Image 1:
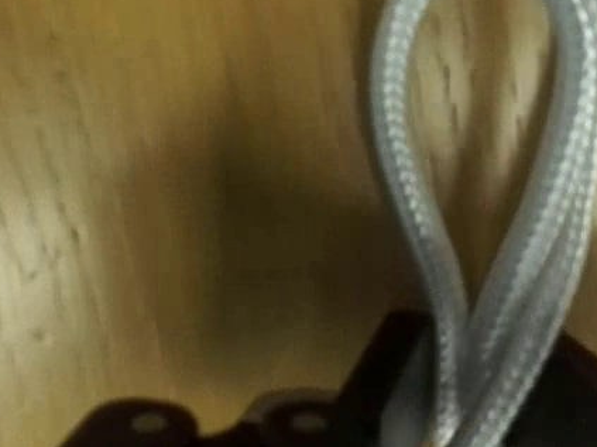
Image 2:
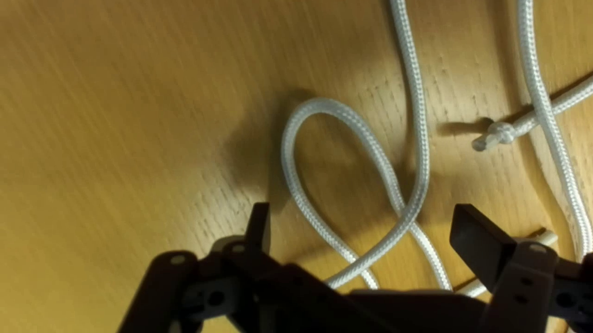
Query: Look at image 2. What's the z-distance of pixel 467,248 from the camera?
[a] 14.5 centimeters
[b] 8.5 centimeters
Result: [a]
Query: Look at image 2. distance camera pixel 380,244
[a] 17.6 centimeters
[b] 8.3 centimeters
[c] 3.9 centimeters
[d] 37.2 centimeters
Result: [a]
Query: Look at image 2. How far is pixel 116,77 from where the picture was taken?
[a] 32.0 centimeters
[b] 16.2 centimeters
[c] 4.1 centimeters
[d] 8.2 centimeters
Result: [b]
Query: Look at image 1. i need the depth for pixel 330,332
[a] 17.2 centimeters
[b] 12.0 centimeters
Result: [a]
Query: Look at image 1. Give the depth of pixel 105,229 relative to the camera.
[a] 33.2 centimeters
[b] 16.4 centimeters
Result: [b]
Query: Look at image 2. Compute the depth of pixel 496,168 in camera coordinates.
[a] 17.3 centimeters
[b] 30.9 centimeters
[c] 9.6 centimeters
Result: [a]
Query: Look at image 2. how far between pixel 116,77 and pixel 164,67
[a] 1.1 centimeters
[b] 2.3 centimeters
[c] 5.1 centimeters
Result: [b]
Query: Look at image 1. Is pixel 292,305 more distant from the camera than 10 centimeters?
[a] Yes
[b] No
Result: [a]
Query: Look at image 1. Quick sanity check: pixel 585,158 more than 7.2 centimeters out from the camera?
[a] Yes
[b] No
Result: [a]
